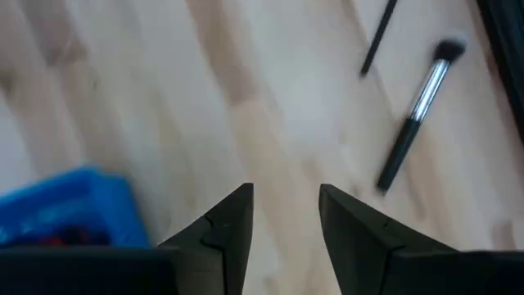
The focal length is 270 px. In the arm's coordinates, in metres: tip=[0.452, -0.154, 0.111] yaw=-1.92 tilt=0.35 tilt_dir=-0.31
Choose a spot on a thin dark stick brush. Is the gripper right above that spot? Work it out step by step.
Thin dark stick brush: at (377, 38)
Spot straight below the gripper: (276, 169)
Offset right in the image ≈ 0.082 m
Offset up in the image ≈ 0.110 m
Image right, in the arm's axes = (cos(yaw), sin(yaw)) = (cos(-1.92), sin(-1.92)) = (-0.342, -0.940)
Image up, in the arm's axes = (-sin(yaw), cos(yaw)) = (0.940, -0.342)
Move = offset right × image right + offset up × image up = 0.082 × (-0.342, -0.940) + 0.110 × (0.940, -0.342) = (0.075, -0.115) m
Goal = tip + move = (0.452, -0.154) + (0.075, -0.115) = (0.527, -0.269) m
Length of the move = √(0.075² + (-0.115)²) = 0.137 m
Lined up (within 0.02 m)? 0.137 ≥ 0.02, so no
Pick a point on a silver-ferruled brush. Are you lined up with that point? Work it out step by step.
Silver-ferruled brush: at (417, 114)
Spot straight below the gripper: (276, 169)
Offset right in the image ≈ 0.116 m
Offset up in the image ≈ 0.047 m
Image right, in the arm's axes = (cos(yaw), sin(yaw)) = (cos(-1.92), sin(-1.92)) = (-0.342, -0.940)
Image up, in the arm's axes = (-sin(yaw), cos(yaw)) = (0.940, -0.342)
Move = offset right × image right + offset up × image up = 0.116 × (-0.342, -0.940) + 0.047 × (0.940, -0.342) = (0.005, -0.125) m
Goal = tip + move = (0.452, -0.154) + (0.005, -0.125) = (0.457, -0.279) m
Length of the move = √(0.005² + (-0.125)²) = 0.125 m
Lined up (within 0.02 m)? 0.125 ≥ 0.02, so no
